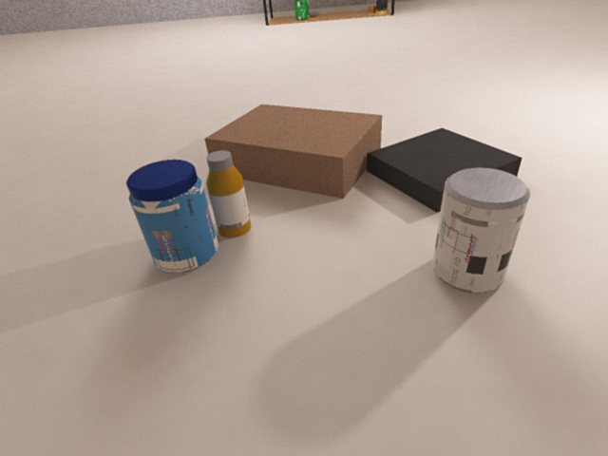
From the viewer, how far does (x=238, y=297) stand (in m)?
0.418

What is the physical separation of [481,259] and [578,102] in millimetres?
670

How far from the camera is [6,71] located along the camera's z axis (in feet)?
5.146

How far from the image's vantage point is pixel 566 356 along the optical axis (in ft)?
1.084

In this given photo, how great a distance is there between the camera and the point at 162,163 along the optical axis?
17.40 inches

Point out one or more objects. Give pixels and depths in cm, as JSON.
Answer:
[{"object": "can", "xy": [479, 228], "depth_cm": 34.9}, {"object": "bottle", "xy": [227, 196], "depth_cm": 47.3}, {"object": "box", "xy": [300, 147], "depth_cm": 56.8}, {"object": "jar", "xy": [173, 215], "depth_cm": 40.9}]

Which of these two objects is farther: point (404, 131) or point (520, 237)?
point (404, 131)

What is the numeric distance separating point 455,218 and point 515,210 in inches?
1.96

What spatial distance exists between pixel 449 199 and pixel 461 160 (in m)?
0.240

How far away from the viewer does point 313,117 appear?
0.668 metres

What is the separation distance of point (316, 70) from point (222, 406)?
108.6cm

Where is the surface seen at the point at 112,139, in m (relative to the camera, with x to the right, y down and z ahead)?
(-0.421, -0.195, 0.844)

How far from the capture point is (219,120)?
0.890 meters

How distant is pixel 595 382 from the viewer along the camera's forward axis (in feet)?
1.017

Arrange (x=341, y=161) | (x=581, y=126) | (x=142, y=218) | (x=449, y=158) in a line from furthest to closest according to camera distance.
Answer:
(x=581, y=126)
(x=449, y=158)
(x=341, y=161)
(x=142, y=218)

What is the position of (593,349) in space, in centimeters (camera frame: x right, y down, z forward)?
(25.2, 10.5, 33.4)

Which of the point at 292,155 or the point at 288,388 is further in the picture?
the point at 292,155

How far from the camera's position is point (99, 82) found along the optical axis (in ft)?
4.240
